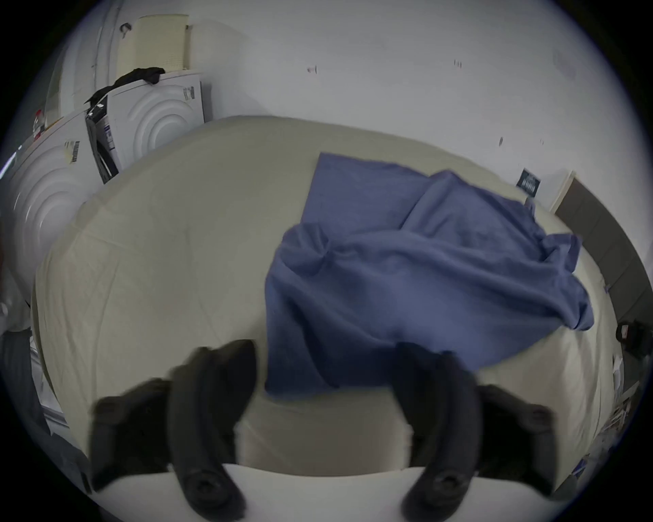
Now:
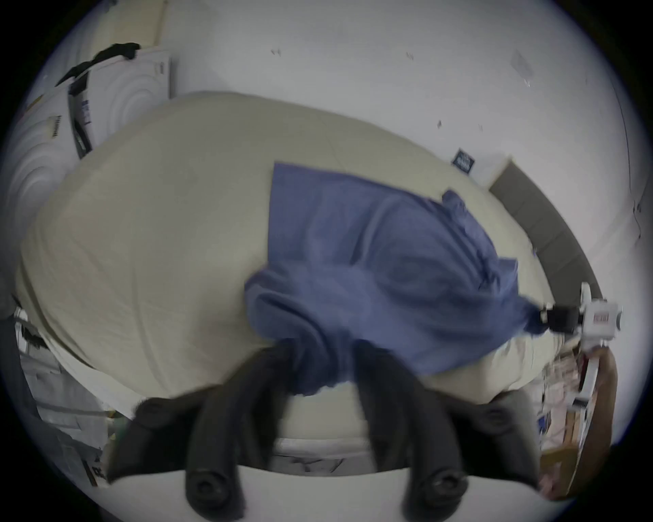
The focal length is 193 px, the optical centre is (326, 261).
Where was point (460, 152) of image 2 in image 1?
[525, 172]
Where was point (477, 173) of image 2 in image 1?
[543, 195]
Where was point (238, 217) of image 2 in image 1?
[219, 322]
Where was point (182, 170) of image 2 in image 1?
[170, 215]
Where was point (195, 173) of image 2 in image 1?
[182, 221]
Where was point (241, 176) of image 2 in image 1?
[243, 229]
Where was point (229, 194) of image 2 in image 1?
[215, 267]
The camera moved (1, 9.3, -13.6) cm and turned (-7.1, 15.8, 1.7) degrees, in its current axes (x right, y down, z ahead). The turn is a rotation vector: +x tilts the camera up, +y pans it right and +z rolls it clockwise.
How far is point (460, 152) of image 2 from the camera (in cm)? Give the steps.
In image 1: (525, 172)
Lens distortion: too large to triangulate
Depth by eye ≈ 93.5 cm
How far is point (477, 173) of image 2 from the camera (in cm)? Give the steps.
In image 1: (543, 195)
Lens distortion: too large to triangulate
Depth by eye ≈ 102.5 cm
